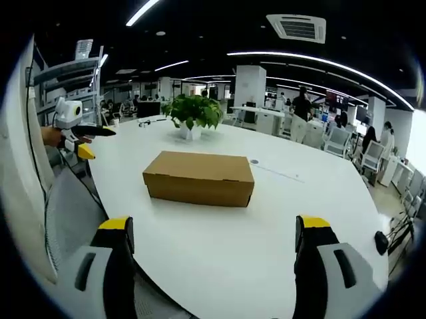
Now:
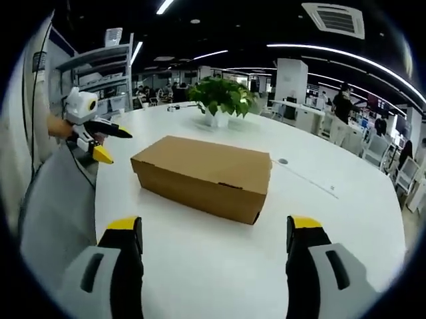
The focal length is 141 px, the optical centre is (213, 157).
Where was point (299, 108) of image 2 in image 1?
[259, 112]
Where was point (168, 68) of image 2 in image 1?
[129, 80]
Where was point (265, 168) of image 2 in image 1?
[246, 167]
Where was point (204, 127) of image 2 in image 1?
[180, 140]
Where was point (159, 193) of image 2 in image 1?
[168, 199]
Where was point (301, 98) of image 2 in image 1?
[260, 101]
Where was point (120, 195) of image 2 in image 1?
[132, 207]
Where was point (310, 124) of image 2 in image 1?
[271, 126]
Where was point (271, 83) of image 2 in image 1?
[230, 90]
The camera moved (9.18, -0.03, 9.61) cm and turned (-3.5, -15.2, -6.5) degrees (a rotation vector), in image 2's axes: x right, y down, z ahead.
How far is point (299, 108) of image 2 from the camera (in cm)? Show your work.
Same point in image 1: (259, 112)
Lens distortion: too large to triangulate
Depth ≈ 246.2 cm
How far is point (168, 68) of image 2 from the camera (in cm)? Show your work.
Same point in image 1: (129, 80)
Lens distortion: too large to triangulate
Depth ≈ 548.2 cm
